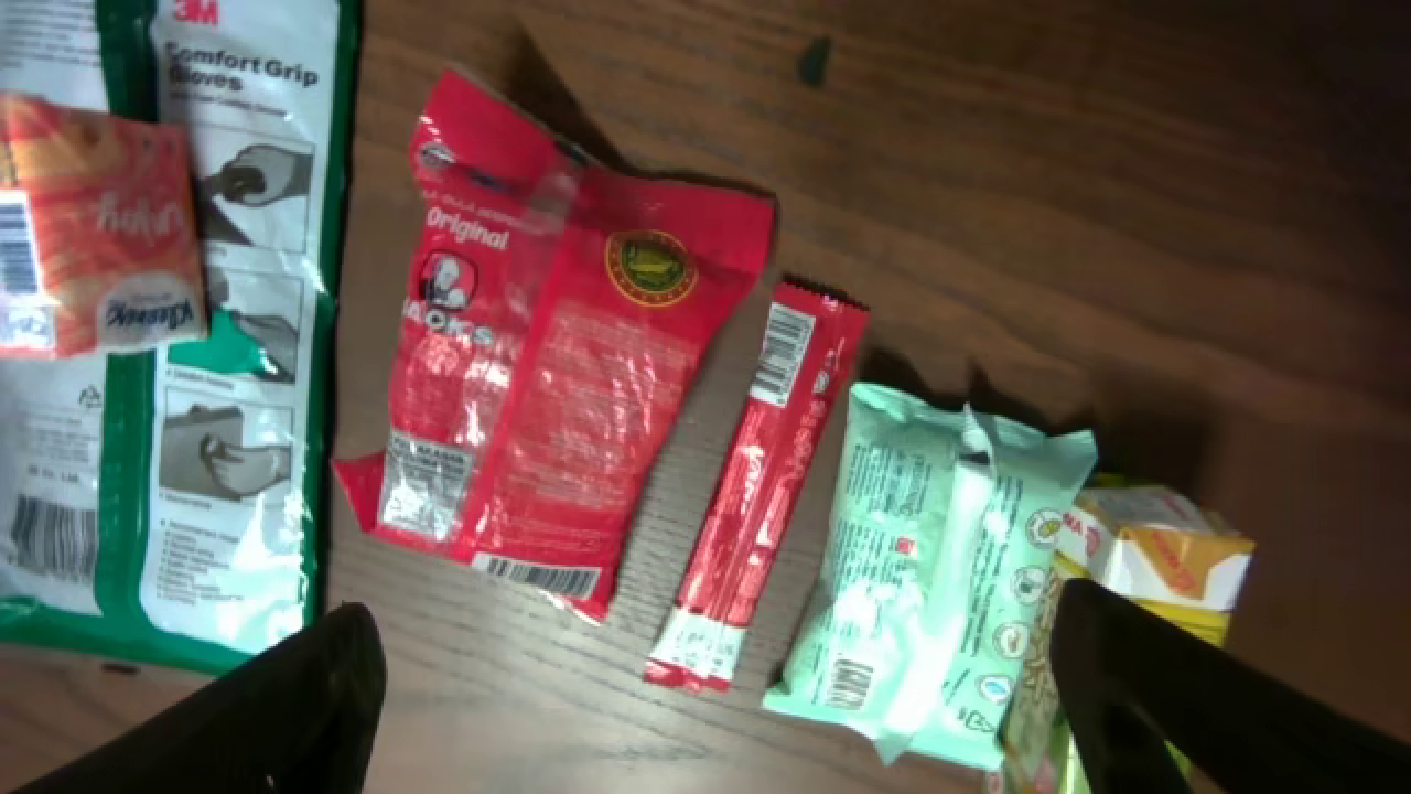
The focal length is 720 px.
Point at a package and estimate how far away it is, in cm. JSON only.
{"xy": [100, 256], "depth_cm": 21.3}
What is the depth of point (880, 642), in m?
0.239
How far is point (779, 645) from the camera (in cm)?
27.1
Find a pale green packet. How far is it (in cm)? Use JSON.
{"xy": [957, 481], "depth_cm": 22.7}
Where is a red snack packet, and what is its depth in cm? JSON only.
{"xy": [816, 323], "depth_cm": 24.2}
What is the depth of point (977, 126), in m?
0.234
